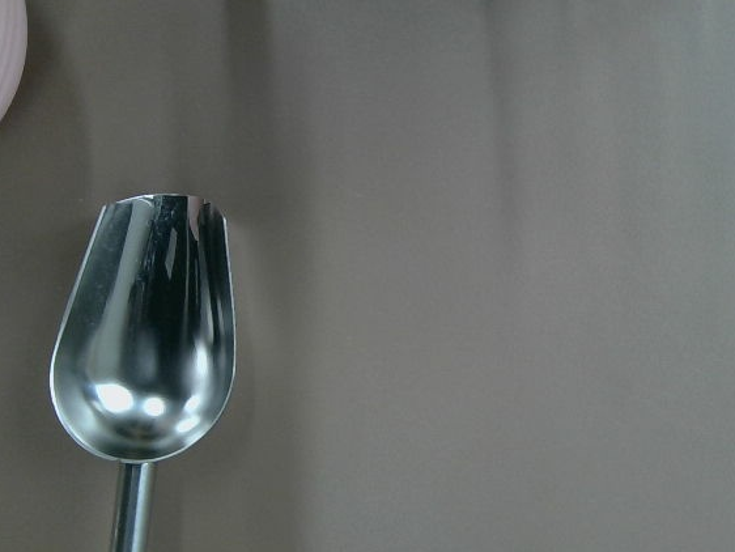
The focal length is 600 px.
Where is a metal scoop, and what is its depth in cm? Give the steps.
Location: (143, 364)
Edge pixels: (52, 377), (218, 418)
Apparent span = sqrt((218 - 52)**2 + (418 - 377)**2) = 171 px
Actual span ~ 8.9 cm
Distance = focal length * actual span / apparent span = 600 * 8.9 / 171 = 31.2 cm
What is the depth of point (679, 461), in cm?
35.9
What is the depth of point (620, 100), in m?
0.35
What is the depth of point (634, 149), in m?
0.35
